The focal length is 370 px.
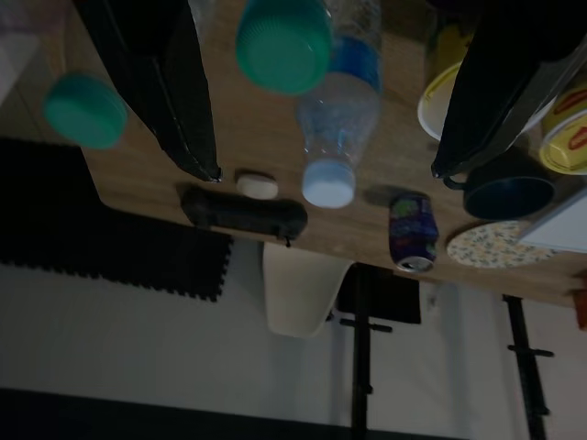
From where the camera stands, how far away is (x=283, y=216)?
1.856ft

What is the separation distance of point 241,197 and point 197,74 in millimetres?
494

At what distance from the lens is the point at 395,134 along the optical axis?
40.9 centimetres

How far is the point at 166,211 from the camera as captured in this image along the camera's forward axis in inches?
26.06

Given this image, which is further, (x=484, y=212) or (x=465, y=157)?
(x=484, y=212)

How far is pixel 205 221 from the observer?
2.008 feet

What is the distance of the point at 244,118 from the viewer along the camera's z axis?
42.3 cm

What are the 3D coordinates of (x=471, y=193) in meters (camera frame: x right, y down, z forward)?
(0.218, -0.038, 0.446)

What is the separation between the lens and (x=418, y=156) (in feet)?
1.435

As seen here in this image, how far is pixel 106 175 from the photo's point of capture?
58.6cm

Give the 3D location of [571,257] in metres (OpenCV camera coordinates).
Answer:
(0.479, 0.056, 0.623)

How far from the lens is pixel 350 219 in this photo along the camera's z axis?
0.589 meters

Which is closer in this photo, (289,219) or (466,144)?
(466,144)

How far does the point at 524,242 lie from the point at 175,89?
24.33 inches

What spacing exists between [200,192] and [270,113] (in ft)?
0.725

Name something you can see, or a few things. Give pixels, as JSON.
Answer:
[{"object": "teal-capped clear bottle", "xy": [285, 41]}]

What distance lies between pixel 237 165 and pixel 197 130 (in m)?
0.422

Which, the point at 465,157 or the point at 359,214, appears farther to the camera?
the point at 359,214
